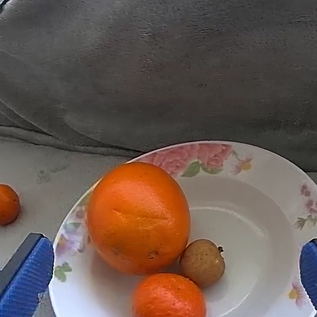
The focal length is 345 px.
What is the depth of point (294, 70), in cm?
21.5
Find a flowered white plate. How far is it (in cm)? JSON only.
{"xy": [262, 219], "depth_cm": 22.3}
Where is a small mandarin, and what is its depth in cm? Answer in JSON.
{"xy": [170, 308], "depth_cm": 16.0}
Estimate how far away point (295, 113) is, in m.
0.240
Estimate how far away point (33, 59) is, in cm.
27.6
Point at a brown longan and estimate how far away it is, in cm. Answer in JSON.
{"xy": [202, 262], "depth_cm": 18.8}
